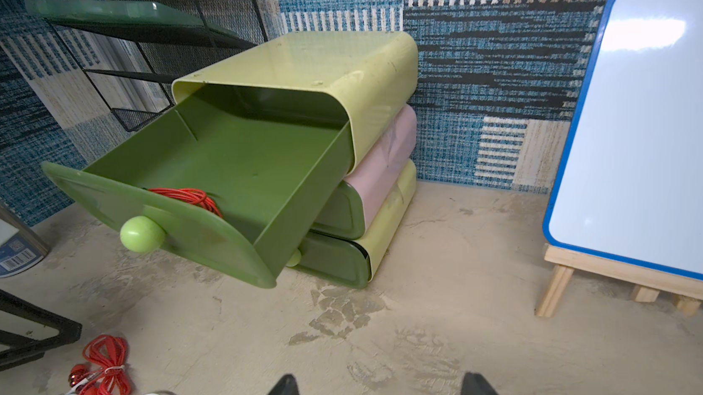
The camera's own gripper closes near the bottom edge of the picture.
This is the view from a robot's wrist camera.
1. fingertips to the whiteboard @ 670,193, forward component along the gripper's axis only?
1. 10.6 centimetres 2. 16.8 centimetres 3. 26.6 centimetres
2
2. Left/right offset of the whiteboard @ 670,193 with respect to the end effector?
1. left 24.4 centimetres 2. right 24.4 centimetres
2
